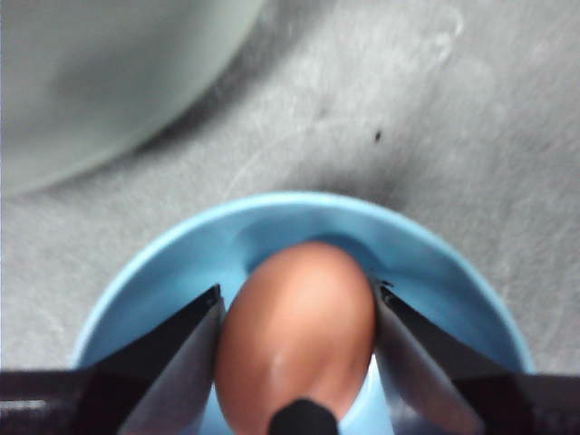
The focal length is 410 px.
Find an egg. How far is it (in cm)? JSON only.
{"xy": [296, 337], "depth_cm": 10.0}
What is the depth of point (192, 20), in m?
0.13
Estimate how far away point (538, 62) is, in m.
0.17
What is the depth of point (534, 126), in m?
0.16
